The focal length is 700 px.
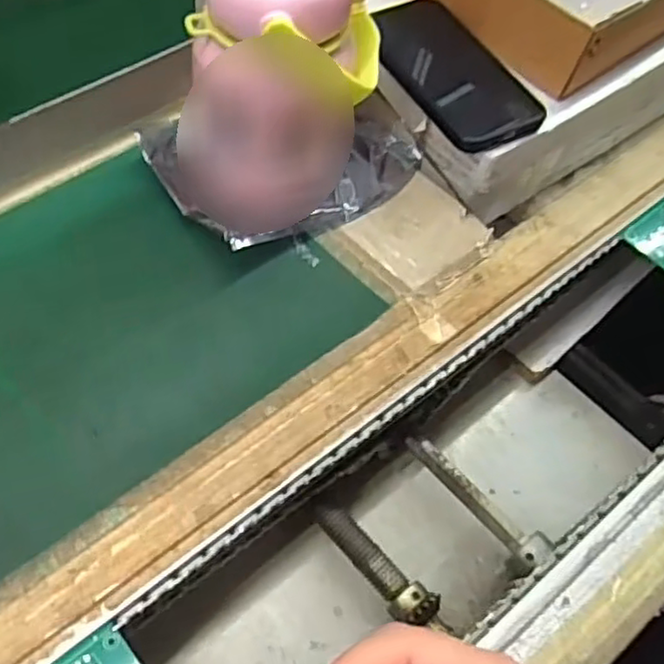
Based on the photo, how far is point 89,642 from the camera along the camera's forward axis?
0.331 meters

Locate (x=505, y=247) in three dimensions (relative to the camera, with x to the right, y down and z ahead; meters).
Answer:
(0.116, -0.056, 0.498)

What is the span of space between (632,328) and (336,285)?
86.9cm

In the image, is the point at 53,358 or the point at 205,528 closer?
the point at 205,528

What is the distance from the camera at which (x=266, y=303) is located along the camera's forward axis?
45.8 cm

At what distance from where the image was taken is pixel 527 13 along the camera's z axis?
1.730 feet

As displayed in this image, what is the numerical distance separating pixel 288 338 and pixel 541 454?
0.236 meters

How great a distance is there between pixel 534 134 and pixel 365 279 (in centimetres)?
16.7

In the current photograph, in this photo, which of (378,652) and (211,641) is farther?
(211,641)

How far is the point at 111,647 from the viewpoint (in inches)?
13.10

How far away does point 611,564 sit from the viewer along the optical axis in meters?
0.385

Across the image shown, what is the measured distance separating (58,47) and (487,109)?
4.915 ft

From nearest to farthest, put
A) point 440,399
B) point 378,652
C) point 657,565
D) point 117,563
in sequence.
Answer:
point 378,652 < point 117,563 < point 657,565 < point 440,399

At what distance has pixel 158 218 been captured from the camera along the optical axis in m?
0.481

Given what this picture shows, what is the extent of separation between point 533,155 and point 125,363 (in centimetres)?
34.5

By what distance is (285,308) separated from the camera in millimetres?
456

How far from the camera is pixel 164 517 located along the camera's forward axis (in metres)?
0.361

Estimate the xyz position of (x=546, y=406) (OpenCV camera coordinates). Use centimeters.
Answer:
(16.7, 6.1, 57.3)

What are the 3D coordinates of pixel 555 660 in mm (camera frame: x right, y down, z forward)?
(110, 164, 352)

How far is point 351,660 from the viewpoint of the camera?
226 millimetres

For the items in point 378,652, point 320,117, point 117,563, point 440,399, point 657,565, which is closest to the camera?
point 378,652

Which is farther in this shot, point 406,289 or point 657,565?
point 406,289

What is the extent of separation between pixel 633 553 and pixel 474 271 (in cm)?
19.8
